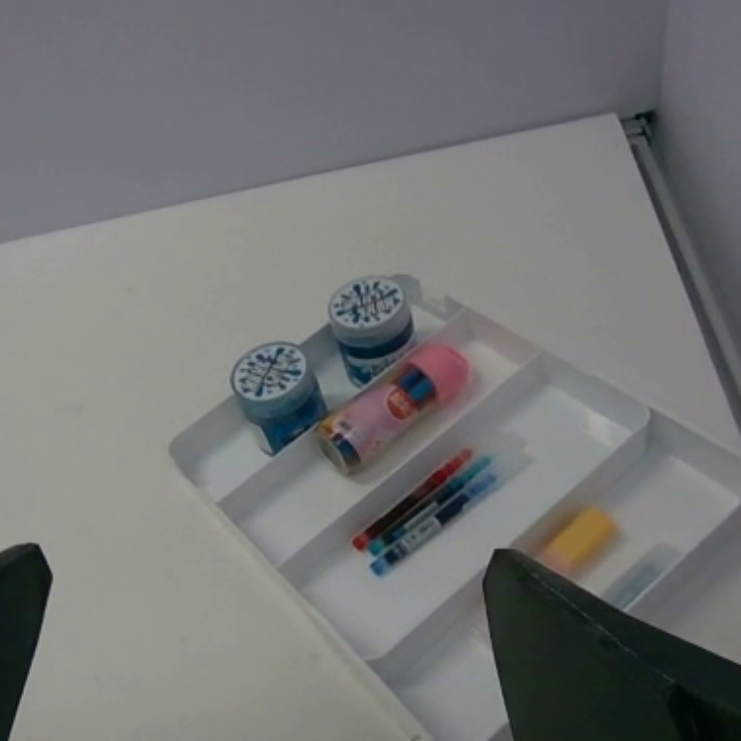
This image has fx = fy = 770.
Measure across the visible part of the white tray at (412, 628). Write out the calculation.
Physical size ≈ 26.8 cm
Edges: (316, 616), (586, 374)
Size in pixels = √((586 - 316)² + (616 - 374)²) = 363 px
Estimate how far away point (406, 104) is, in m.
0.796
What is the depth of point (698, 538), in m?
0.495
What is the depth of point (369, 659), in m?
0.485
